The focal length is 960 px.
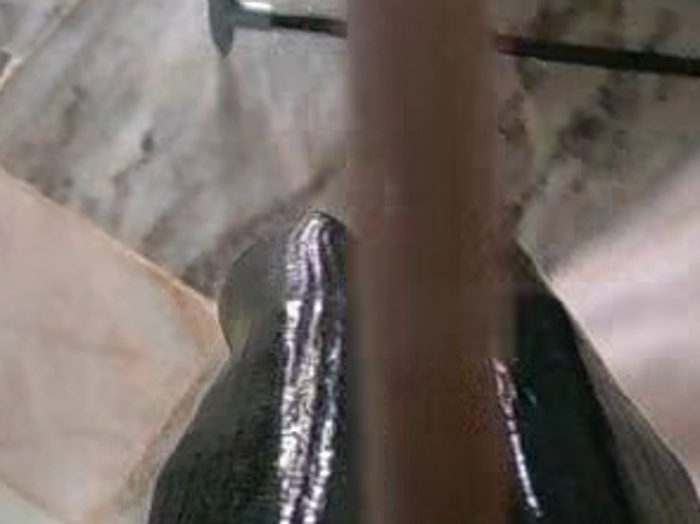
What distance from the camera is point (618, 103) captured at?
2.808 feet

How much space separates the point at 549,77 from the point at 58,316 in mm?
473

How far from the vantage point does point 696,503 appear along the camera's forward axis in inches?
2.81

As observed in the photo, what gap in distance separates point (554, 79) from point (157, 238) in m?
0.376

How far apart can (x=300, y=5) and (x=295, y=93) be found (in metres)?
0.093

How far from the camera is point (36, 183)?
818 millimetres

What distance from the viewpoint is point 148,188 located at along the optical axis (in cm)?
81.7

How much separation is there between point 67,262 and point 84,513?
0.673 ft

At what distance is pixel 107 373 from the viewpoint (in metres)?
0.764

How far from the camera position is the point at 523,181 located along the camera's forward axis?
32.66 inches

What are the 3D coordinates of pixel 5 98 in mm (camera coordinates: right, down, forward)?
(-309, -147, 844)

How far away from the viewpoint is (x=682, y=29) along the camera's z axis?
0.883 meters

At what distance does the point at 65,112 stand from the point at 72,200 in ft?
0.281

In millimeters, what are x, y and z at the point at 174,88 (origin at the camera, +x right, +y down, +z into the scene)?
(-157, -155, 849)

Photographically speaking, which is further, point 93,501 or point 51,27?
point 51,27

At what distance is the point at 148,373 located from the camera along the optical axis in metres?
0.765

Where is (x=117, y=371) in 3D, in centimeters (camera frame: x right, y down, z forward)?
(-18.7, 8.7, 76.5)

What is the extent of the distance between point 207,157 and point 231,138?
2.7 cm

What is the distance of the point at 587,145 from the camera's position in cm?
84.2
